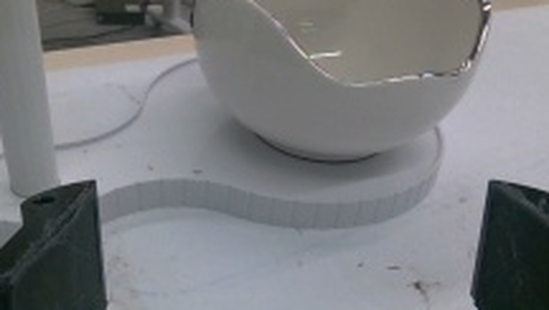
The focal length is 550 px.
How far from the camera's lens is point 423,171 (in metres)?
0.287

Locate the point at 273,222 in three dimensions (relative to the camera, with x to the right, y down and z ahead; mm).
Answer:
(-1, 31, 253)

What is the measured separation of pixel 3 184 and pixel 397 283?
17.4 cm

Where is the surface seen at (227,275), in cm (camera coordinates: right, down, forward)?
(-1.9, 5.0, 22.2)

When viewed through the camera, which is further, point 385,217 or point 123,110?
point 123,110

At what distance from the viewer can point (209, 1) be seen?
243 mm

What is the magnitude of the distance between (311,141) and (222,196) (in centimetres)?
4.8

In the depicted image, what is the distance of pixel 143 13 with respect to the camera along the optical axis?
87.91 inches

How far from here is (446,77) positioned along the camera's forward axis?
0.779 ft

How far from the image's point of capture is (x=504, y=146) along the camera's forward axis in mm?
346

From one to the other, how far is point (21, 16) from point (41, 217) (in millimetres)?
131

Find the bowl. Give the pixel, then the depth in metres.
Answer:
(339, 47), 0.321 metres

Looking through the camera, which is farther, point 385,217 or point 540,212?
point 385,217

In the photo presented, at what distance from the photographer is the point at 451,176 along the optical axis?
1.011ft

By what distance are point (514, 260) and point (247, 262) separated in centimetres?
14.7

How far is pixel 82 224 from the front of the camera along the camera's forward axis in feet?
0.305

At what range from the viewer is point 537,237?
0.090 meters

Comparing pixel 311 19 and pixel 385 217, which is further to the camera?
pixel 311 19
